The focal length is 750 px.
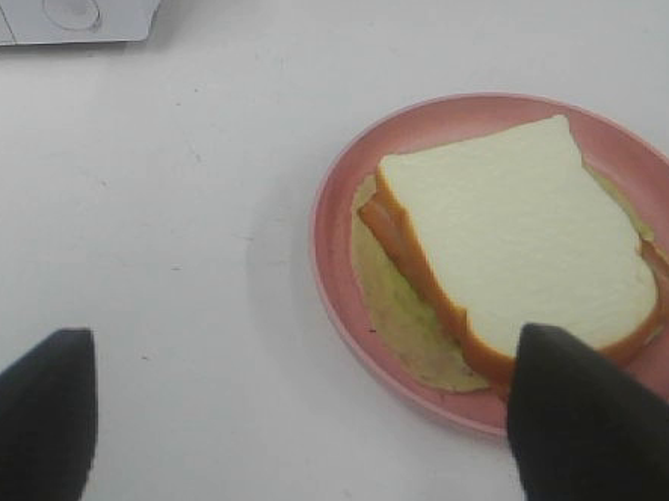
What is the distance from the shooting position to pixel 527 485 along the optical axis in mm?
120

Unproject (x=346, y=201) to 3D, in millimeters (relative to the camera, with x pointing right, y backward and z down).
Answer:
(7, -418, -27)

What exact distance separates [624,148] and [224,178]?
0.232 meters

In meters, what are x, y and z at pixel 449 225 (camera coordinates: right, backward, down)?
(0.055, -0.368, -0.012)

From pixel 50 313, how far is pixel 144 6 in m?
0.213

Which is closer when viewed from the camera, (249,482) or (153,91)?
(249,482)

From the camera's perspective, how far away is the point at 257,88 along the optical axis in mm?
502

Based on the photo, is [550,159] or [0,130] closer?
[550,159]

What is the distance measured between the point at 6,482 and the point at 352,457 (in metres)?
0.285

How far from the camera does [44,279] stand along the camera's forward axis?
0.418 m

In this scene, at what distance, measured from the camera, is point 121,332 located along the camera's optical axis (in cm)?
39.8

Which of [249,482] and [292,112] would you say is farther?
[292,112]

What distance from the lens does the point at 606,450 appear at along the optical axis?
0.094 m

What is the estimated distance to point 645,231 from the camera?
0.381 meters

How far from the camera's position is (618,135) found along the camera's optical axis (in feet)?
1.417

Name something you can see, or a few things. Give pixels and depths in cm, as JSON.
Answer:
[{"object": "sandwich", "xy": [515, 242], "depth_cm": 36.3}, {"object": "round pink plate", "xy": [342, 198], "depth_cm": 41.7}]

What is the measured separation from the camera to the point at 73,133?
481 millimetres

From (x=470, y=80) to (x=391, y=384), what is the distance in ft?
0.794
